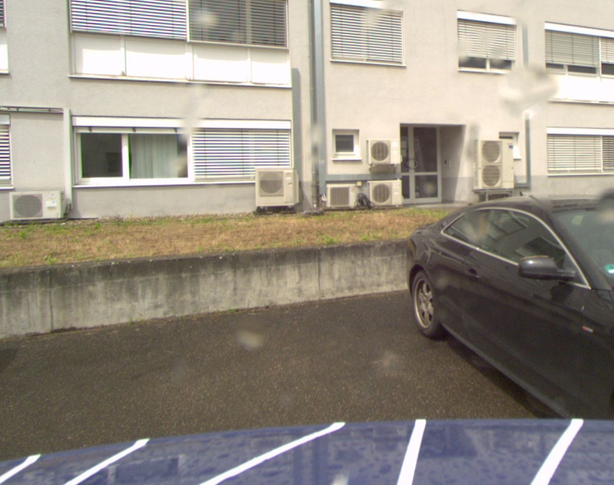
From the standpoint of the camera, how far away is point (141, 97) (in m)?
10.5

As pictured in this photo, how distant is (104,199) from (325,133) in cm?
472

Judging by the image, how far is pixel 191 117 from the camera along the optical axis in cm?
1065

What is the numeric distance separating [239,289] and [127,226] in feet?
16.8

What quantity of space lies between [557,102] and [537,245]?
1171 cm

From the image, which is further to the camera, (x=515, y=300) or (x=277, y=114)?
(x=277, y=114)

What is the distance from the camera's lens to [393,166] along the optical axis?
1094 centimetres

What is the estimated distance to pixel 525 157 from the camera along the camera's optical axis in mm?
11876

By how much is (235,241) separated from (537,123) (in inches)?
363

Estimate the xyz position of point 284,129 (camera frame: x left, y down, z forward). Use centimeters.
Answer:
(44, -263, 1097)

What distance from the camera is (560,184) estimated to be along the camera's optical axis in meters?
12.2

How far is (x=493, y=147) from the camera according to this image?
36.4 feet

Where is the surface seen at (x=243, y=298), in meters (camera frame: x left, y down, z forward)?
(0.65, 0.62, 5.76)

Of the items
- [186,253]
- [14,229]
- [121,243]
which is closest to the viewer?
[186,253]

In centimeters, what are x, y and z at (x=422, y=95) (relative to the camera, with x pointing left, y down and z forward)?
(-296, -374, 1126)

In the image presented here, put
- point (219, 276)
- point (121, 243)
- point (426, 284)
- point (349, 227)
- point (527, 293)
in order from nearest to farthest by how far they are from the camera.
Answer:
1. point (527, 293)
2. point (426, 284)
3. point (219, 276)
4. point (121, 243)
5. point (349, 227)

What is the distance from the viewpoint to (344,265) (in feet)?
19.4

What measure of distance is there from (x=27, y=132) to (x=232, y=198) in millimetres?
3881

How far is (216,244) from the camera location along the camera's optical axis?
7.49m

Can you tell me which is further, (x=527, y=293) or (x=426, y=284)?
(x=426, y=284)

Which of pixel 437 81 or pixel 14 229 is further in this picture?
pixel 437 81

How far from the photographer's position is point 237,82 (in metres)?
10.8

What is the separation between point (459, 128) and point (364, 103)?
2.69m
